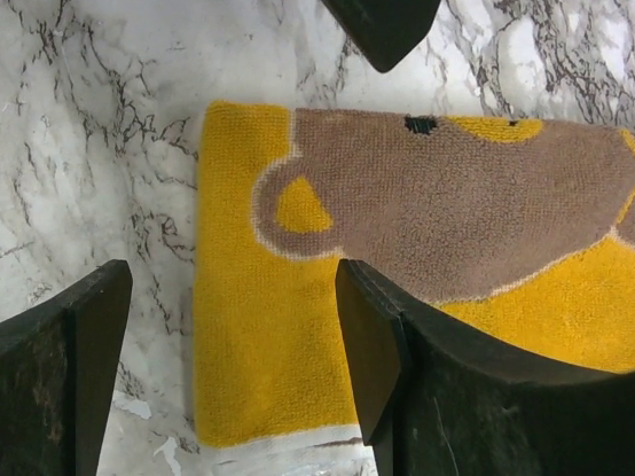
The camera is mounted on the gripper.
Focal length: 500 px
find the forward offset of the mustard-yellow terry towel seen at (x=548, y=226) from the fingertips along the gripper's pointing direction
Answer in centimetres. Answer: Around 3.2 centimetres forward.
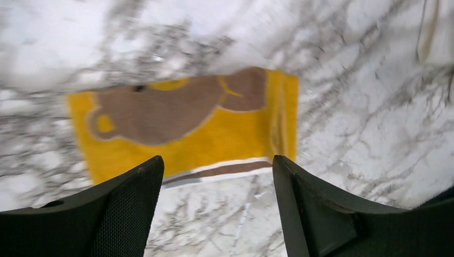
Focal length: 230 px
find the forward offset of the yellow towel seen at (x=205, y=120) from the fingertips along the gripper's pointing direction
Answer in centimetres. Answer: Around 10.2 centimetres forward.
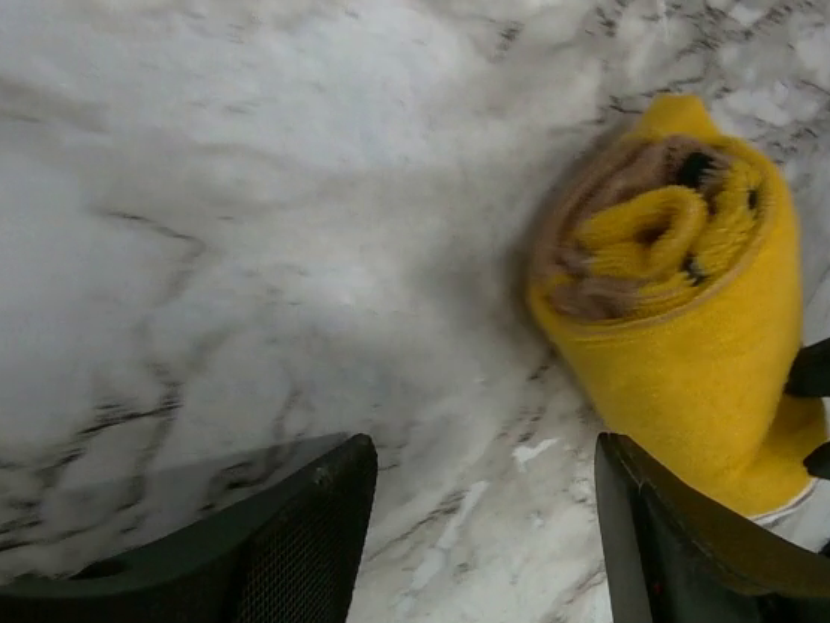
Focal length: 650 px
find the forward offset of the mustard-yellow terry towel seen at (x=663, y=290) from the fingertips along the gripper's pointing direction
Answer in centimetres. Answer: Around 2.1 centimetres forward.
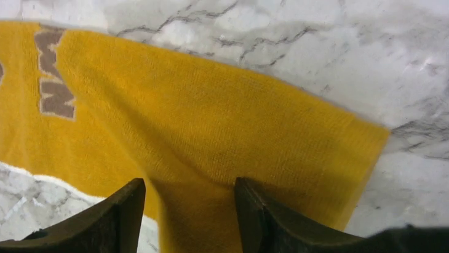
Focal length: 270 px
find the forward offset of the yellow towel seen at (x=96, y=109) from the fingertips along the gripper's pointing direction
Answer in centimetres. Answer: Around 5.1 centimetres forward.
